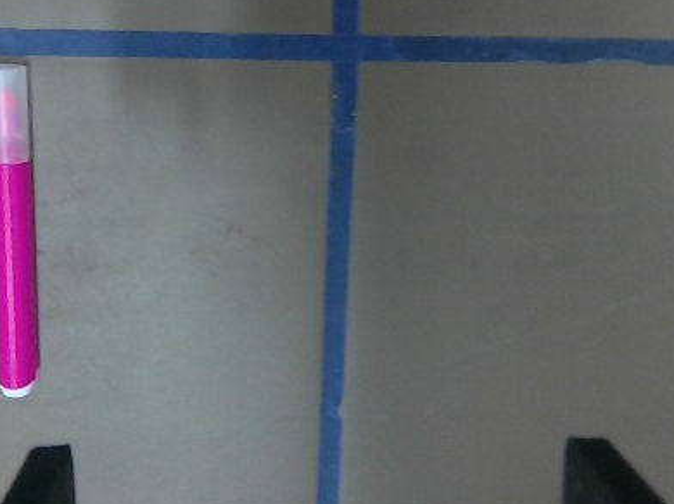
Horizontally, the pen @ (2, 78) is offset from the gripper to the left.
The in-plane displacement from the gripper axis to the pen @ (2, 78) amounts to 0.105 m left and 0.076 m up.
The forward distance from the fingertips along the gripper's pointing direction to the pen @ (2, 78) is 0.141 m.
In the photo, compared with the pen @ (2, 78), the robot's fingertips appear lower.
